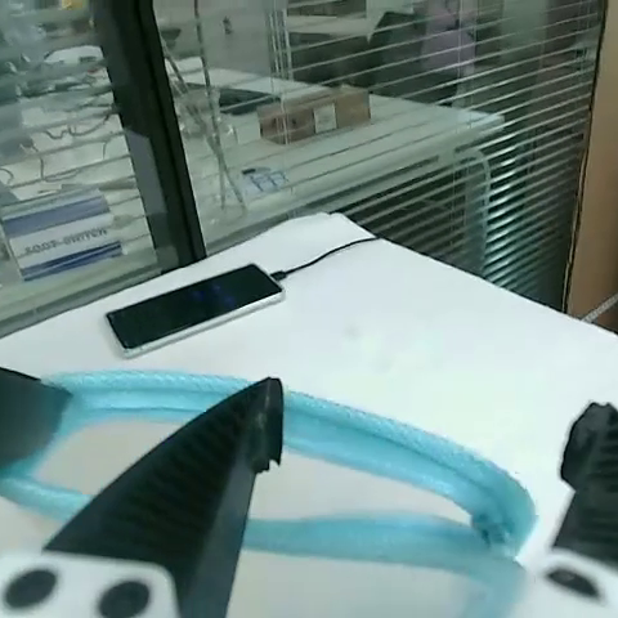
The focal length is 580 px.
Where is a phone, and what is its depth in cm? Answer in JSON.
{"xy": [196, 307], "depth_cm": 57.1}
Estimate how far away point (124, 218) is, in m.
0.696
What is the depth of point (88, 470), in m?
0.406
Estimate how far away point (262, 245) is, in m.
0.682
